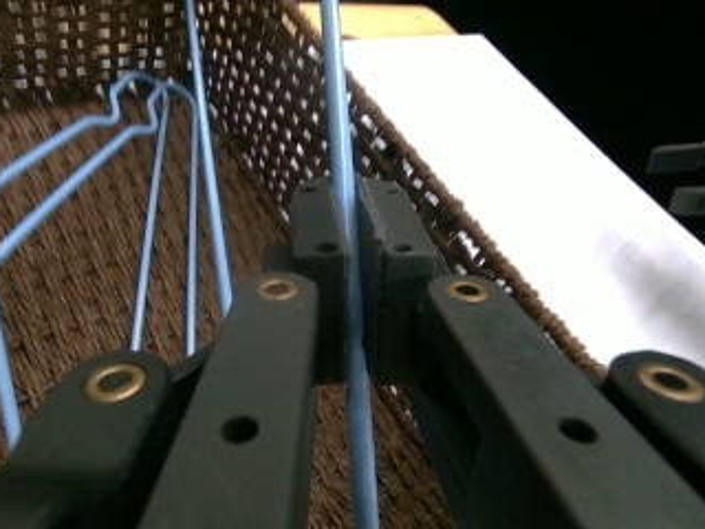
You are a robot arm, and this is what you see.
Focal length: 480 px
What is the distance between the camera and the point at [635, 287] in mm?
495 mm
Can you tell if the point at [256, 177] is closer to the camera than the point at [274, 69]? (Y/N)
N
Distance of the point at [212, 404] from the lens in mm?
55 mm
